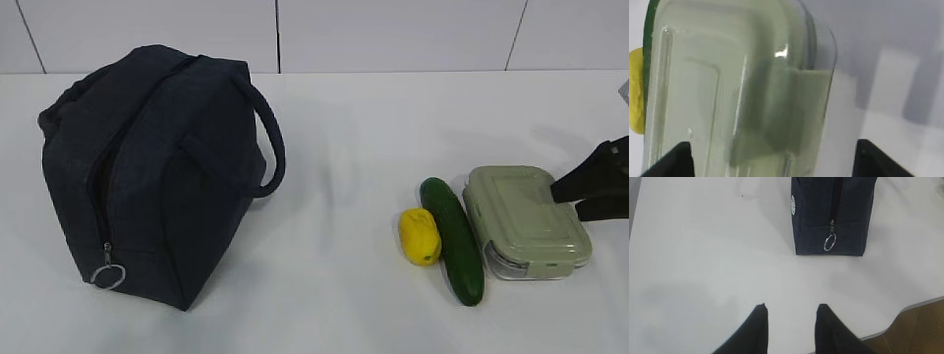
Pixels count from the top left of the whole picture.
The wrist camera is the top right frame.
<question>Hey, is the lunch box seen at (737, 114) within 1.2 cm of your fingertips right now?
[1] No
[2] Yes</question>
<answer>1</answer>
